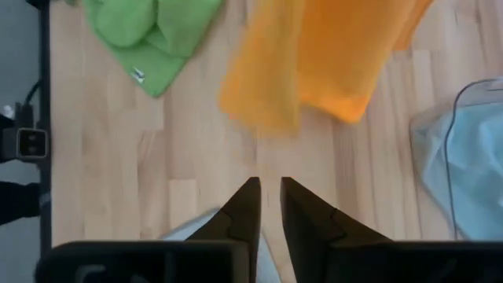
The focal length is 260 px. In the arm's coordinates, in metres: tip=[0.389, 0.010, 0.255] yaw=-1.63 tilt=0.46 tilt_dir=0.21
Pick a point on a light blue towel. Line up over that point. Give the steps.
Light blue towel: at (475, 137)
Where the gripper would land: (280, 171)
Offset right in the image: about 0.243 m
Offset up in the image: about 0.043 m
Image right, in the arm's axes = (cos(yaw), sin(yaw)) = (cos(-1.63), sin(-1.63)) = (-0.059, -0.998)
Image up, in the arm's axes = (-sin(yaw), cos(yaw)) = (0.998, -0.059)
Move = offset right * image right + offset up * image up = 0.243 * (-0.059, -0.998) + 0.043 * (0.998, -0.059) = (0.029, -0.245) m
Target = tip + move = (0.389, 0.010) + (0.029, -0.245) = (0.418, -0.235) m
Length of the move = sqrt(0.029^2 + (-0.245)^2) = 0.247 m
Lined up already (within 0.02 m)? 0.247 >= 0.02, so no
